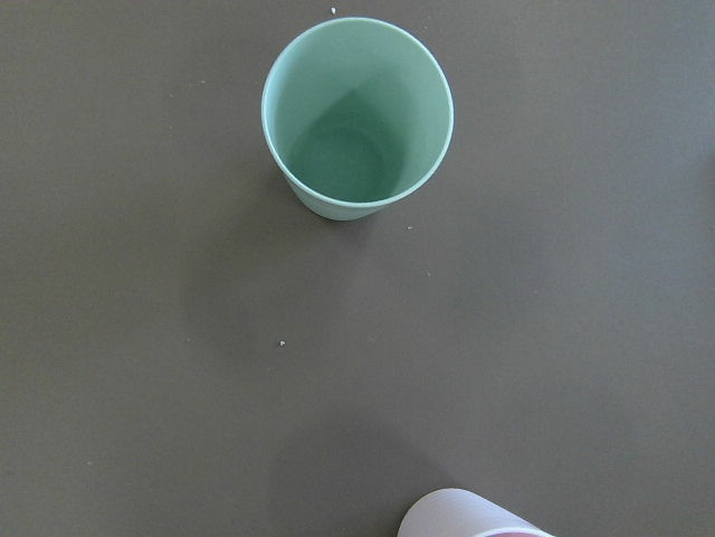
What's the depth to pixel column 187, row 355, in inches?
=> 10.5 inches.
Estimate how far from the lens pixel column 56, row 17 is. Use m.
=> 0.274 meters.
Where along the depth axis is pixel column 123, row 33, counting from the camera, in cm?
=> 27.7 centimeters.
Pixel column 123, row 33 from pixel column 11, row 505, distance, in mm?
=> 246 millimeters.
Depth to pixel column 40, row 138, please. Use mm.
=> 267 millimeters.
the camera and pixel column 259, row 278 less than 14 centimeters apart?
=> Nope.
